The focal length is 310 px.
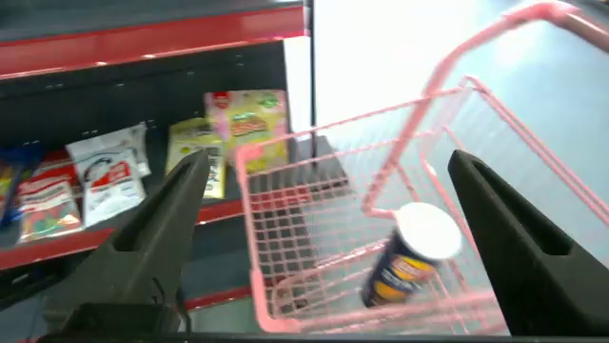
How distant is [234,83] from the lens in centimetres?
82.8

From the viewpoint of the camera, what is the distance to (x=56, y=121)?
0.787 m

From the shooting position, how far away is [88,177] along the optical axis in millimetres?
721

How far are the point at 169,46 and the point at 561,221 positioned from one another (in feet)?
4.931

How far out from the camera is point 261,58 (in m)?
0.795

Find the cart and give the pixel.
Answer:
(382, 191)

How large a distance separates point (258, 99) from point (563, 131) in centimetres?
160.3

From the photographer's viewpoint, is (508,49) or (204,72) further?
(508,49)

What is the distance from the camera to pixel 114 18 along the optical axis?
0.402 m

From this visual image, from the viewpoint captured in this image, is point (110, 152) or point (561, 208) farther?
point (561, 208)

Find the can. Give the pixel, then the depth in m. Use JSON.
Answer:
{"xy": [414, 252], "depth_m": 0.338}

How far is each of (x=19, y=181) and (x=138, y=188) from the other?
0.292 meters

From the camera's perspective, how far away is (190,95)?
82.4 cm

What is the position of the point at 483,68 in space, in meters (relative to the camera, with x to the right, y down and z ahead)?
(1.039, -0.610, 1.809)

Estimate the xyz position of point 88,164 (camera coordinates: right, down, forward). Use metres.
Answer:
(-0.508, -0.022, 0.735)

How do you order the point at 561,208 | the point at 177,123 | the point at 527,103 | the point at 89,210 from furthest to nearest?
the point at 527,103 → the point at 561,208 → the point at 177,123 → the point at 89,210

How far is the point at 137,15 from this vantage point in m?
0.407

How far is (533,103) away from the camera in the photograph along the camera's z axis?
64.15 inches

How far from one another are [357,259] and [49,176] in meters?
0.890
